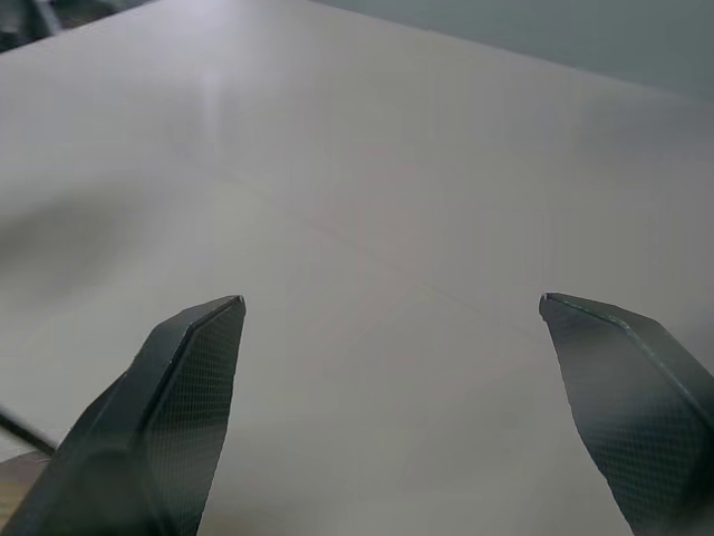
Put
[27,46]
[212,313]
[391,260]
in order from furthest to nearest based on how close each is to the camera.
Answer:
[27,46], [391,260], [212,313]

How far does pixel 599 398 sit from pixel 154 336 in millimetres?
79

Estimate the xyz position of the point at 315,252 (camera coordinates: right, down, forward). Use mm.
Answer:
(-27, -11, 327)

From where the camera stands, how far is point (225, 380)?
88 millimetres

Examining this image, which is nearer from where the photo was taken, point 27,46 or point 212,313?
point 212,313

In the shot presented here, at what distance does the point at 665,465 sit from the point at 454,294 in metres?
0.233

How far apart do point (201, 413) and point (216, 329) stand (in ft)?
0.052

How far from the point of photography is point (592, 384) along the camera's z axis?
81mm

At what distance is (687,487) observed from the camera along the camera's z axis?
6.0 cm

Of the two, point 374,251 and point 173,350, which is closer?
point 173,350

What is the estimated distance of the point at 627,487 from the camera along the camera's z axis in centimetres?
7.1

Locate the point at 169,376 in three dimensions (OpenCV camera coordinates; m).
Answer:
(-0.027, 0.016, 0.065)

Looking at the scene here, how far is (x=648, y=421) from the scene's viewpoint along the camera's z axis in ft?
0.219

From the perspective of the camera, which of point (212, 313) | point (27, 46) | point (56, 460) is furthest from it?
point (27, 46)

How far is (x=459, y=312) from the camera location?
0.282m

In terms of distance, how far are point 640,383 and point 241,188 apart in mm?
354

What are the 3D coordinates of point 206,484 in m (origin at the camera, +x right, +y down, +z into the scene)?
(-0.025, 0.038, 0.076)

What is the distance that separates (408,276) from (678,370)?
0.807 feet

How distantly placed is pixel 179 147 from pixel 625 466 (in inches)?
17.36

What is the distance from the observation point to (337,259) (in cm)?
32.2

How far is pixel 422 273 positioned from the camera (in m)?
0.311

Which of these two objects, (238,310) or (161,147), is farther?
(161,147)

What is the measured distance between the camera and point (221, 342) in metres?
0.086
